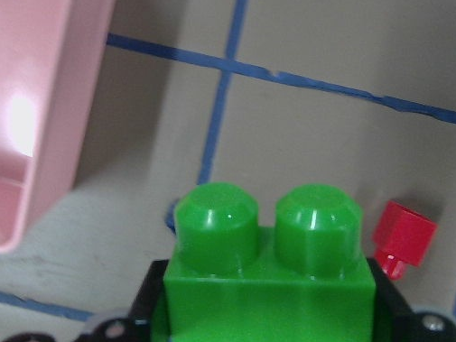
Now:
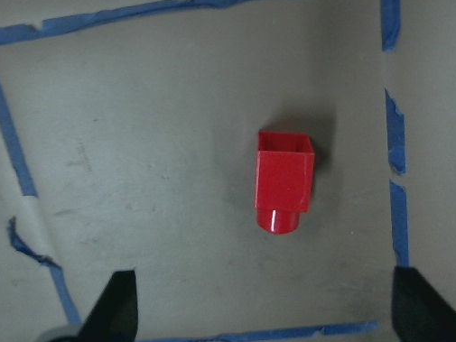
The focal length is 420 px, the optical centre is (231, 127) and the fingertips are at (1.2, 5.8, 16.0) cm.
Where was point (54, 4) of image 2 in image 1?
[292, 65]
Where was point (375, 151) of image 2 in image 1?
out of view
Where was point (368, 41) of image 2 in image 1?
out of view
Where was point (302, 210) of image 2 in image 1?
[414, 264]
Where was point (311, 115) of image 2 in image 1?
[428, 202]
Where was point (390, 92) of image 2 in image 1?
out of view
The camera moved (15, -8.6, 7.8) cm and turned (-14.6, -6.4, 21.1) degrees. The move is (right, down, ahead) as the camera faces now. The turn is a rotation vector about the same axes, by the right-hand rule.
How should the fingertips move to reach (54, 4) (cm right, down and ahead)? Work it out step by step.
Match in image 1: (292, 65)
Lens distortion: small
Without the rotation = (292, 65) rotated by (14.6, 6.4, -21.1) degrees = (297, -81)
Disparity in x = 297 - 54 = 243 px
Pixels from centre = 297 - 231 = 66 px
Depth = (focal length × move right - pixels from centre × move ahead) / disparity = (420 × 15 - 66 × 7.8) / 243 = (6300 - 514.8) / 243 = 5785.2 / 243 = 23.8 cm
Right of the camera = (x - centre x) × depth / focal length = (54 - 231) × 23.8 / 420 = -10.0 cm
Down from the camera = (y - centre y) × depth / focal length = (4 - 127) × 23.8 / 420 = -7.0 cm
Offset = (right, down, depth) - fingertips = (-10.0, -7.0, 23.8) - (1.2, 5.8, 16.0) = (-11.2, -12.8, 7.8) cm
Between the fingers? no
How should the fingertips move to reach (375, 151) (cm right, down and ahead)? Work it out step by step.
Match in image 1: out of view, so can't triangulate
Estimated depth ≈ 25.5 cm
Right of the camera = (x - centre x) × depth / focal length = (375 - 231) × 25.5 / 420 = 8.7 cm
Down from the camera = (y - centre y) × depth / focal length = (151 - 127) × 25.5 / 420 = 1.5 cm
Offset = (right, down, depth) - fingertips = (8.7, 1.5, 25.5) - (1.2, 5.8, 16.0) = (7.5, -4.3, 9.5) cm
Between the fingers? no
